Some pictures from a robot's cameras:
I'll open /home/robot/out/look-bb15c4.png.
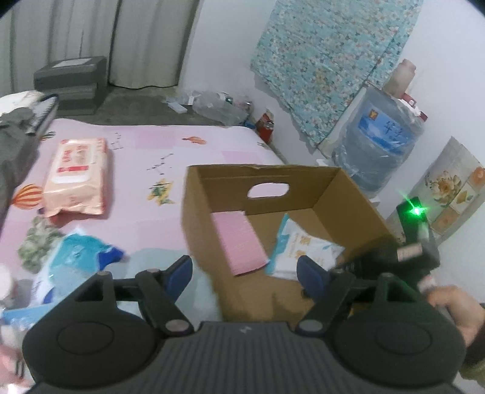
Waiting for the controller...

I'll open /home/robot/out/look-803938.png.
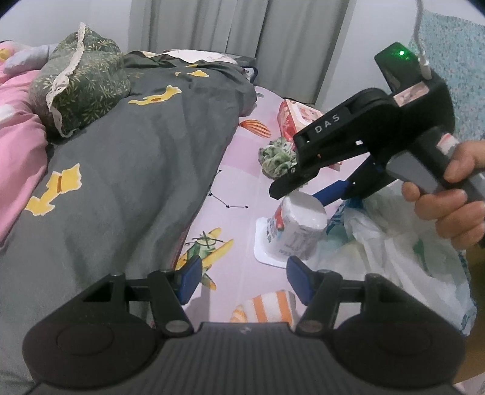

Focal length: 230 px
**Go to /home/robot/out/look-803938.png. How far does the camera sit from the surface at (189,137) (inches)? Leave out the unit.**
10.5

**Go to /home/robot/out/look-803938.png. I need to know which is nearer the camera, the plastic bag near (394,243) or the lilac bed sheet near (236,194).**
plastic bag

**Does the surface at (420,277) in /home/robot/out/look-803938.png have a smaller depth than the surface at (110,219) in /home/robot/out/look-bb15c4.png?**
Yep.

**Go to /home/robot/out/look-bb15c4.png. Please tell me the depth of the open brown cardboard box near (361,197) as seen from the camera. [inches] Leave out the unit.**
14.3

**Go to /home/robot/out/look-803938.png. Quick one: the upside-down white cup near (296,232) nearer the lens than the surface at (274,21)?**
Yep.

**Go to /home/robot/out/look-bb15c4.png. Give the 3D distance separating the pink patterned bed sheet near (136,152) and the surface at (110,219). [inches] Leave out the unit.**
7.6

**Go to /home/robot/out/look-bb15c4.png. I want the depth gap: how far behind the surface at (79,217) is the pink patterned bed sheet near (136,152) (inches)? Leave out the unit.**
6.0

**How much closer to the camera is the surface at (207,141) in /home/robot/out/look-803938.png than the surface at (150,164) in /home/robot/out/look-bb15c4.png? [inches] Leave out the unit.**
5.5

